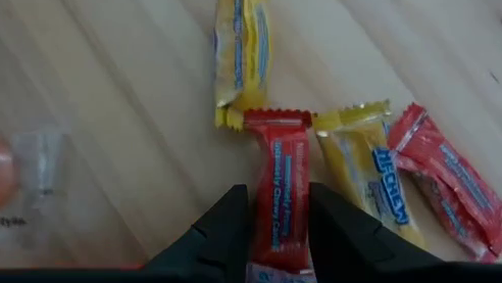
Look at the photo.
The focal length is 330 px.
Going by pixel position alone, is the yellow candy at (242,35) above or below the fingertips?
above
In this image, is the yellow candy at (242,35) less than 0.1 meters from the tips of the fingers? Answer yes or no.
yes
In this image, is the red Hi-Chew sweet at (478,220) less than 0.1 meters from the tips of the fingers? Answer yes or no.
yes
